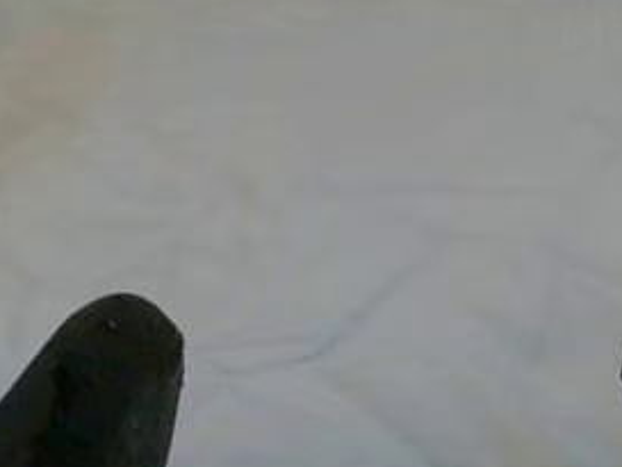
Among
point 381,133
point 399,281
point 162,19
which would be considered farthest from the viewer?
point 162,19

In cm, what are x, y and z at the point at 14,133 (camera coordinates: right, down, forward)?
(-16.0, -5.3, 50.3)

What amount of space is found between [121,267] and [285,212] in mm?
76

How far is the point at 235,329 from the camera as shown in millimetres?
363

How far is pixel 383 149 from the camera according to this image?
1.452 ft

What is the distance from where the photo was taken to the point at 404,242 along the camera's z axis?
0.387m

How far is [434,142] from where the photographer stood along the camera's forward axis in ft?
1.449

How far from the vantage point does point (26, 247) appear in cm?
41.6

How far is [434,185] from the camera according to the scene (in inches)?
16.32

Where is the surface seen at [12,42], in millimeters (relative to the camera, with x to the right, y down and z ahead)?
(-194, -124, 608)

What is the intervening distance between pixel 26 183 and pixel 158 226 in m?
0.085

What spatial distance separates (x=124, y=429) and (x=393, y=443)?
0.845ft

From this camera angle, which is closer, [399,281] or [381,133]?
[399,281]

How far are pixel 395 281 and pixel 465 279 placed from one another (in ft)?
0.093

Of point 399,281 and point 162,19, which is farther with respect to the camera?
point 162,19

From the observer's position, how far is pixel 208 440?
33.3 cm

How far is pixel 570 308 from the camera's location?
352 millimetres

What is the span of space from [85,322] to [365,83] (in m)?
0.415

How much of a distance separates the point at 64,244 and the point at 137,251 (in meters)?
0.036

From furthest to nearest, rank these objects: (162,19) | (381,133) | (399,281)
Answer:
(162,19) → (381,133) → (399,281)

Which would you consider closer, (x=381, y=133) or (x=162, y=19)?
(x=381, y=133)

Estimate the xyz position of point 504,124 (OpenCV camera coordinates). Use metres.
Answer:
(0.094, -0.052, 0.445)

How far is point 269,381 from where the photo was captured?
34.5 centimetres
